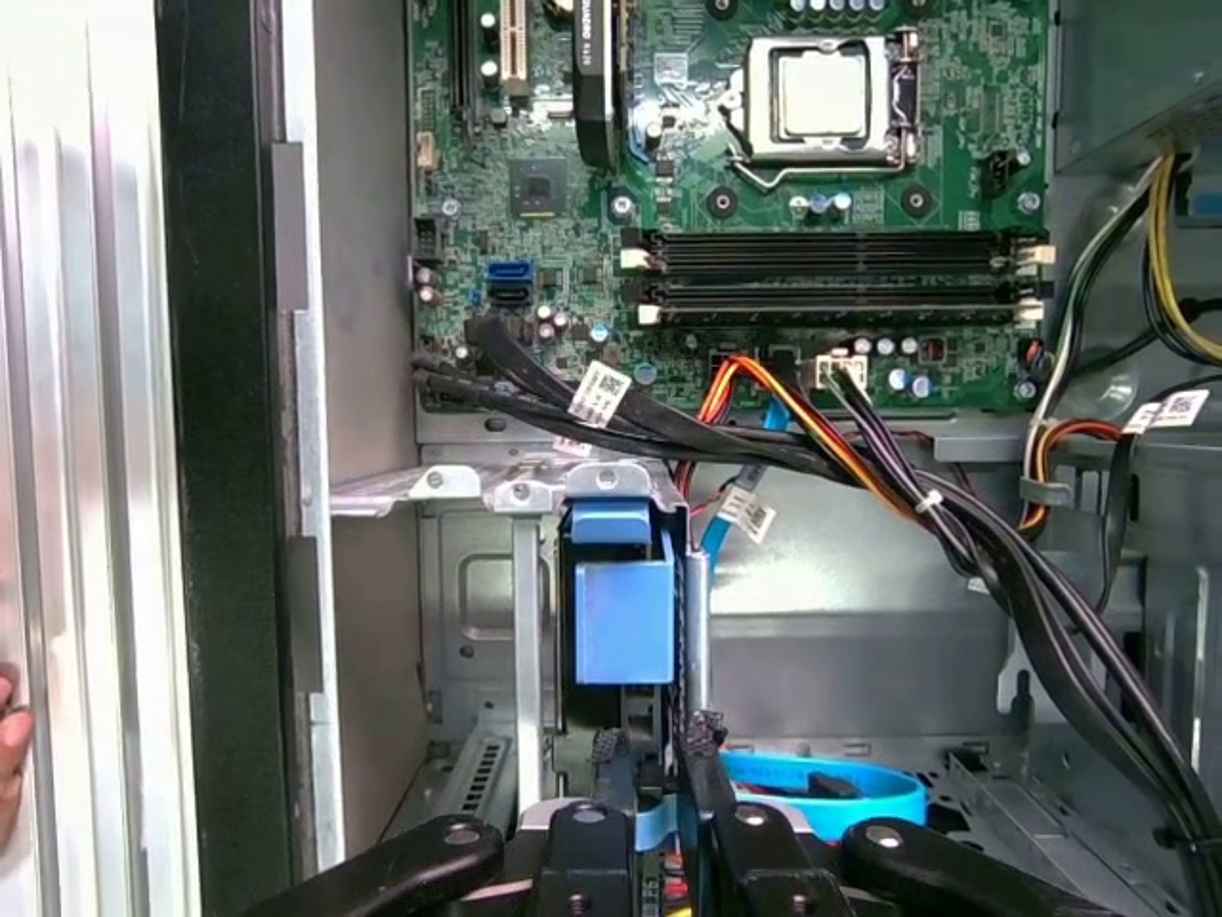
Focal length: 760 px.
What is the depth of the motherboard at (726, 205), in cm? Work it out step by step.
Real size ≈ 24.5 cm
Edges: (413, 205), (1045, 205)
Size in the image = 1045 − 413 = 632 px
Distance = focal length × real size / size in the image = 760 × 24.5 / 632 = 29.5 cm
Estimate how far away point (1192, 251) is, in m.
0.301
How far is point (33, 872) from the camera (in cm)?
33.4
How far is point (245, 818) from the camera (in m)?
0.147
